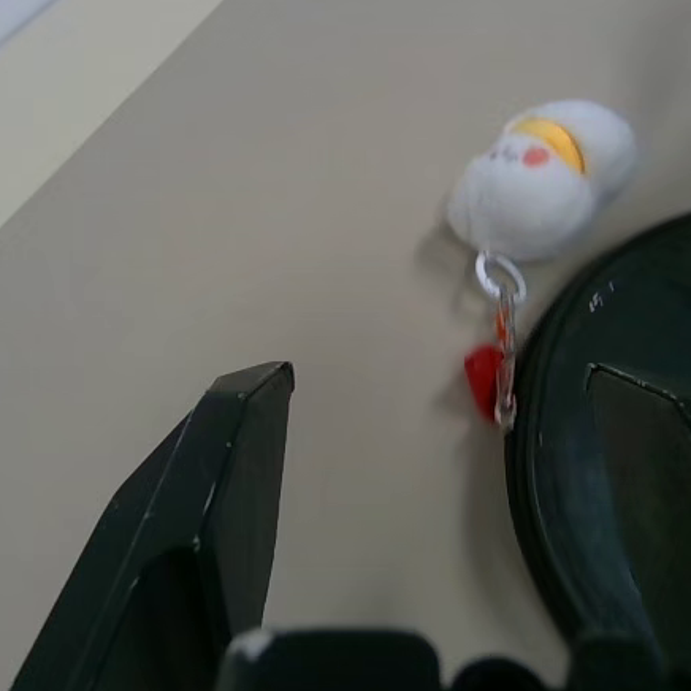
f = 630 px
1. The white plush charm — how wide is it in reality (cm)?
roughly 4.1 centimeters
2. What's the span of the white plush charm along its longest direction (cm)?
Looks like 6.6 centimeters.
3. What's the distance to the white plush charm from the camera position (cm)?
That's 19.9 centimeters.
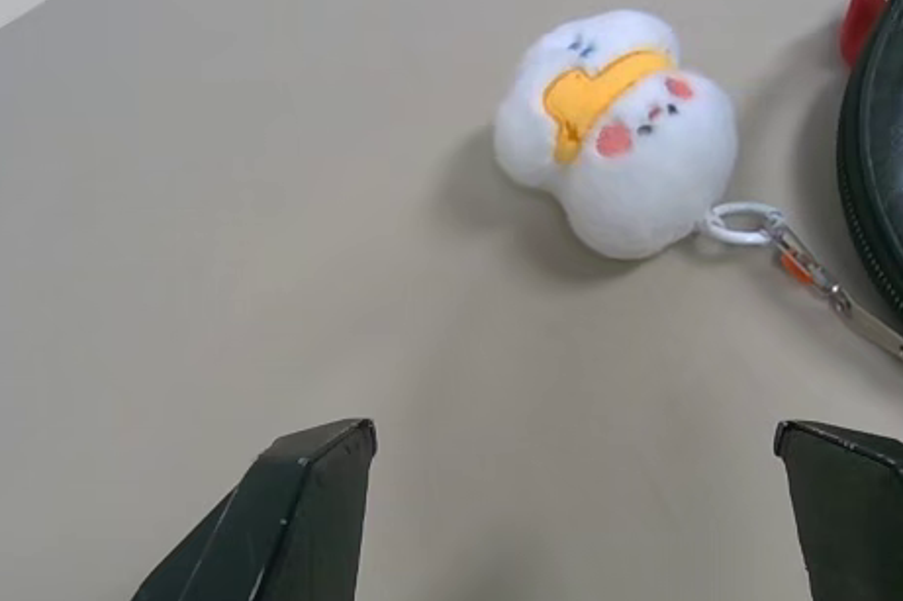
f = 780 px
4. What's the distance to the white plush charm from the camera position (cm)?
That's 18.1 centimeters.
